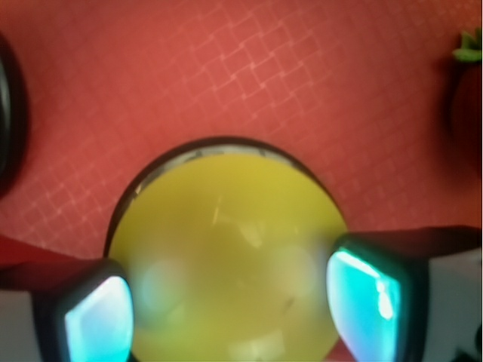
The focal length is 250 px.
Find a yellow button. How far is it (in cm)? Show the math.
Pixel: (222, 244)
Endpoints: (110, 256), (327, 258)
Apparent span = √((327 - 110)² + (258 - 256)²) = 217 px
Real span ≈ 6.0 cm
Depth = focal length · real span / apparent span = 250 · 6.0 / 217 = 6.9 cm
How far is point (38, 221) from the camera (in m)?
0.104
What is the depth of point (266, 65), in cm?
9.3
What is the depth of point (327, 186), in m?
0.102
